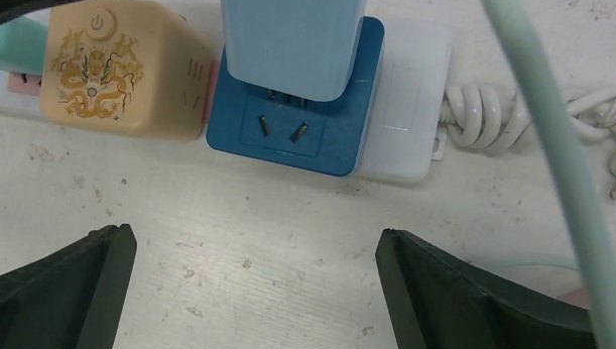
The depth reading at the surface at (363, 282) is 24.8 cm.
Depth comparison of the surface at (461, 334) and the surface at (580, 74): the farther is the surface at (580, 74).
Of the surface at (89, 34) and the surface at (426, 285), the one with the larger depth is the surface at (89, 34).
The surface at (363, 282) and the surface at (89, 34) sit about 18.5 cm from each other.
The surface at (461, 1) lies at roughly 24.4 cm from the camera.
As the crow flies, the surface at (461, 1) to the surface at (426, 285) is 18.6 cm.
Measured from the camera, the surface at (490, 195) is 24.0 cm away.
